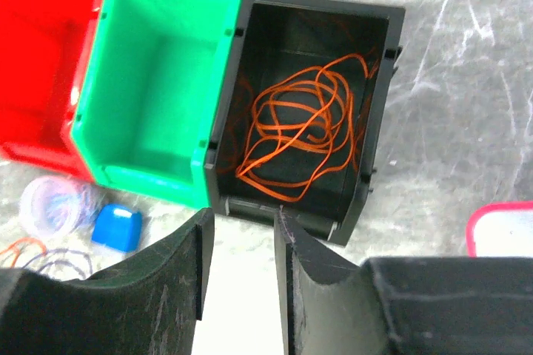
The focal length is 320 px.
Trimming one side off the image so that the green plastic bin at (163, 38) is cut out, which side goes, the left or right? left
Taking x to grow rightward, would the offset dx = x_object - x_centre for the green plastic bin at (163, 38) be positive or negative? negative
To look directly at the red plastic bin at (37, 33), should a person facing the camera head-on turn left or right? right
